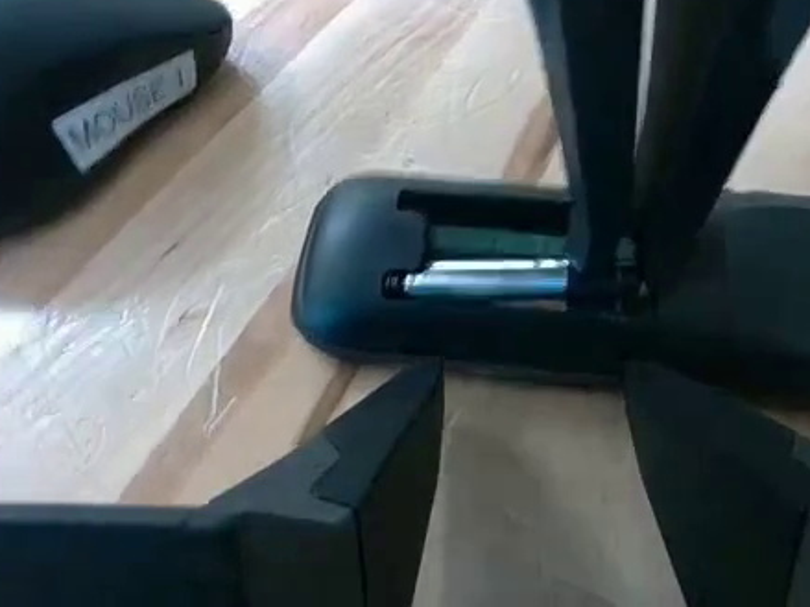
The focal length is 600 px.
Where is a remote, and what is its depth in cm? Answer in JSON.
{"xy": [770, 314], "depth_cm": 11.0}
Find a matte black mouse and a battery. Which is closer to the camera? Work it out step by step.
Matte black mouse: at (52, 91), depth ≈ 13.4 cm
Battery: at (484, 279), depth ≈ 11.1 cm
Comparison: 11.1 < 13.4
Answer: battery
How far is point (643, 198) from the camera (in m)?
0.100
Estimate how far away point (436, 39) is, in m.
0.190
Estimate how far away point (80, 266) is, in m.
0.135
